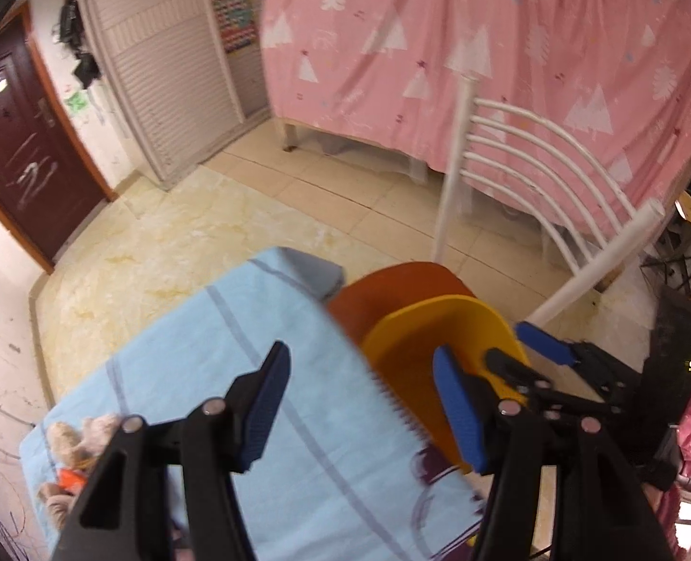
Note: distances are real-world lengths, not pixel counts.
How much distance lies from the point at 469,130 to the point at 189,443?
533 mm

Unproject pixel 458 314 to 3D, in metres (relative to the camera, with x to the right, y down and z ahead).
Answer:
(0.165, 0.050, 0.409)

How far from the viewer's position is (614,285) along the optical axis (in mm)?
994

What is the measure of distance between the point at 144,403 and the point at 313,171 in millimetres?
1539

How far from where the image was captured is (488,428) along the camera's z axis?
6.8 centimetres

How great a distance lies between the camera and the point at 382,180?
4.897ft

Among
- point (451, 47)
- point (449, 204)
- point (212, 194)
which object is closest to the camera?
point (449, 204)

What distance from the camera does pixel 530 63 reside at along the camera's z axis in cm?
67.3

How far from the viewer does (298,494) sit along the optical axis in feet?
0.609

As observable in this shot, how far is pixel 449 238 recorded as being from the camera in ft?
4.100

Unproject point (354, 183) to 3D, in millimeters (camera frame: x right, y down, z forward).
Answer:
(45, -509, 1496)

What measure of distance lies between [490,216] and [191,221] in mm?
1585

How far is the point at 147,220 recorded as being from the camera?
1564 mm

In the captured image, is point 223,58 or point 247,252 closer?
point 247,252

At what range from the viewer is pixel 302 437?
213mm

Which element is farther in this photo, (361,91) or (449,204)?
(361,91)

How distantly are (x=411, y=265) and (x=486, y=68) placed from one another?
0.812 meters

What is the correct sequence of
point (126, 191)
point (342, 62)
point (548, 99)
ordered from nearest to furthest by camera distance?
point (548, 99)
point (342, 62)
point (126, 191)

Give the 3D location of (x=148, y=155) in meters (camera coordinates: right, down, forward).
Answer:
(-1.256, -0.785, 1.445)

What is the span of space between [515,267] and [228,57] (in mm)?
2183

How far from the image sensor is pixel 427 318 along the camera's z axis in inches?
16.41

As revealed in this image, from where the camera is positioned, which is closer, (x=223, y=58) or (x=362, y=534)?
(x=362, y=534)

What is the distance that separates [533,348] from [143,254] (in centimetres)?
179.6
